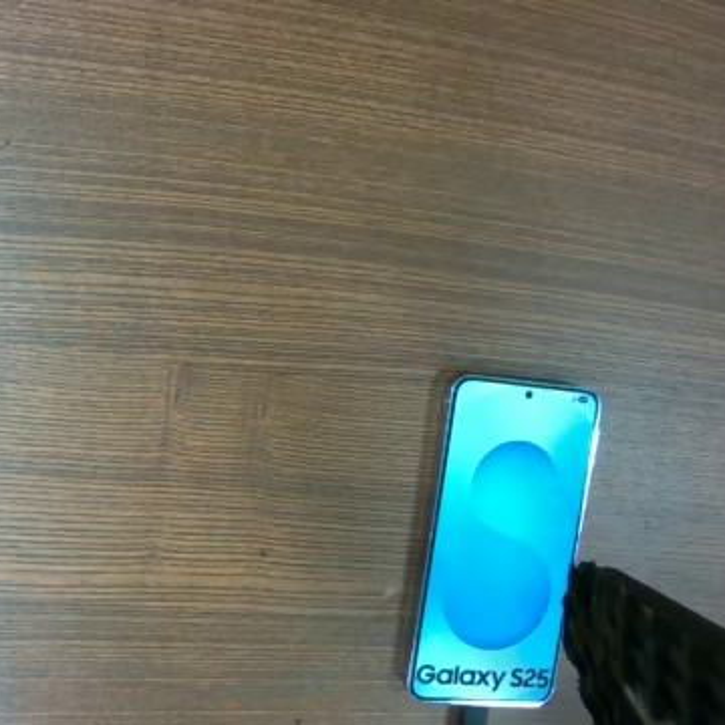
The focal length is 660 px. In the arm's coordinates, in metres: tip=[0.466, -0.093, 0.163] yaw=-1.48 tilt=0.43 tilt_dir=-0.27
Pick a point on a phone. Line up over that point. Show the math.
Phone: at (504, 542)
Going straight down, the gripper lands at: (203, 422)
Offset right in the image ~ 0.133 m
Offset up in the image ~ -0.054 m
Image right, in the arm's axes = (cos(yaw), sin(yaw)) = (cos(-1.48), sin(-1.48)) = (0.091, -0.996)
Image up, in the arm's axes = (-sin(yaw), cos(yaw)) = (0.996, 0.091)
Move = offset right * image right + offset up * image up = 0.133 * (0.091, -0.996) + (-0.054) * (0.996, 0.091) = (-0.042, -0.137) m
Target = tip + move = (0.466, -0.093) + (-0.042, -0.137) = (0.424, -0.230) m
Distance to move = sqrt((-0.042)**2 + (-0.137)**2) = 0.143 m
Lined up to begin with (within 0.02 m)? 0.143 >= 0.02, so no
